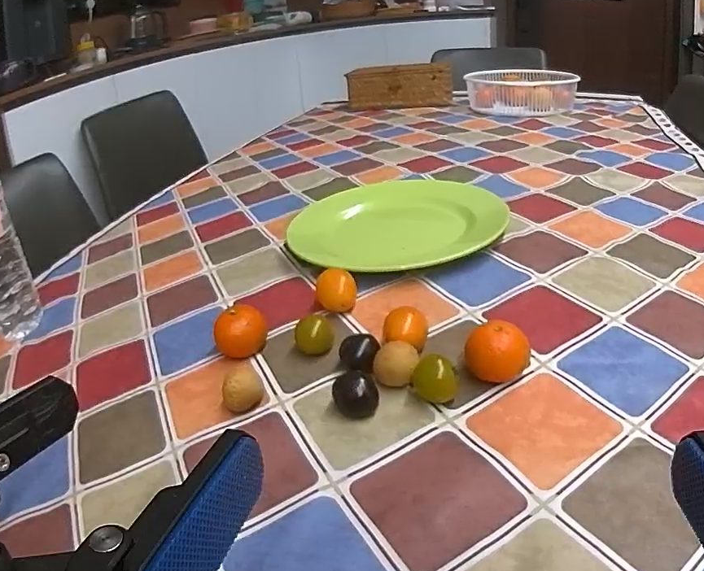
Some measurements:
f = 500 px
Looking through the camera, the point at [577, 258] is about 41.3 cm away.
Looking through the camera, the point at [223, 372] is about 34.9 cm away.
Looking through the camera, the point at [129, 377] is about 35.9 cm away.
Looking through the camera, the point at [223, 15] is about 210.5 cm away.
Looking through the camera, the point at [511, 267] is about 41.4 cm away.
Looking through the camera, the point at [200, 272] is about 50.3 cm away.
